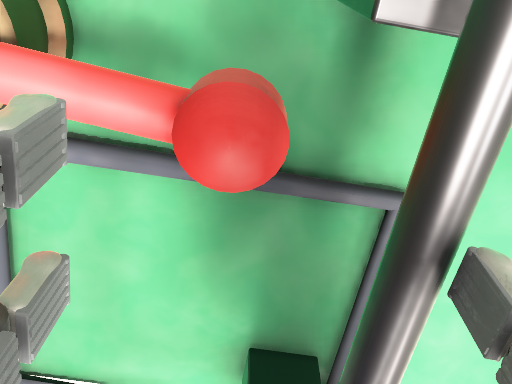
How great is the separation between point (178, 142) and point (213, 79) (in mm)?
32

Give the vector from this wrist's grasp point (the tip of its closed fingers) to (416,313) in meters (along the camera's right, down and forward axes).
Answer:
(0.051, 0.026, 0.007)

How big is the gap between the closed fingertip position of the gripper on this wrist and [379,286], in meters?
0.045

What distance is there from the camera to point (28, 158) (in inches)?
4.49

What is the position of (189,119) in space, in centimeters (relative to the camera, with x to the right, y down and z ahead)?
(-2.9, -3.2, 20.4)

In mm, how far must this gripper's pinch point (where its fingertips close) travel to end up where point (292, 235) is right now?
196

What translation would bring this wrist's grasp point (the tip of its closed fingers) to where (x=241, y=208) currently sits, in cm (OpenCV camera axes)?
(-1.4, -0.4, 18.4)

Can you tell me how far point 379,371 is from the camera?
17.3 cm

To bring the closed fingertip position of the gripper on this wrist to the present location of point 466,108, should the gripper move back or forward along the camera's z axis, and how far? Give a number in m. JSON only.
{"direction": "back", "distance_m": 0.024}

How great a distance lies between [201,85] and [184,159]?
0.112ft

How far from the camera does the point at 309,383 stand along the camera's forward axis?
373 millimetres

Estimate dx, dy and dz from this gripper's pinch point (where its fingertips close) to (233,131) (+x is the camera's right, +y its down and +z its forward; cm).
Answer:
(-1.4, -4.2, 5.0)

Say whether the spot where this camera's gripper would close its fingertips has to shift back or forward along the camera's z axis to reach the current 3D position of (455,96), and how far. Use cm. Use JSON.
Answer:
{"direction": "back", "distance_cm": 2.2}

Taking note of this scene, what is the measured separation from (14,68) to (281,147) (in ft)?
0.401

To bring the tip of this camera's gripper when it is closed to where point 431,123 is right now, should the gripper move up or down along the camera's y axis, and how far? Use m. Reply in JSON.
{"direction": "up", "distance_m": 0.036}

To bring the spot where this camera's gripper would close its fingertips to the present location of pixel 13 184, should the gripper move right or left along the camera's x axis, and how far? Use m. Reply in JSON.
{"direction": "left", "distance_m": 0.062}

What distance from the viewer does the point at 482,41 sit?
12.3cm

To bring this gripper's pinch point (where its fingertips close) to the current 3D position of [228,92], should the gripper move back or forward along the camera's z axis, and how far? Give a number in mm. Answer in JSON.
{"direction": "forward", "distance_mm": 47}

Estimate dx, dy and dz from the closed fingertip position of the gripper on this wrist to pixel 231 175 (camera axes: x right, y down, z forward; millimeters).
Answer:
(-15, -23, 61)

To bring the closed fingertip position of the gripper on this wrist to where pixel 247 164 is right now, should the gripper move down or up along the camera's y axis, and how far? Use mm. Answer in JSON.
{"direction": "up", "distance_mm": 28}
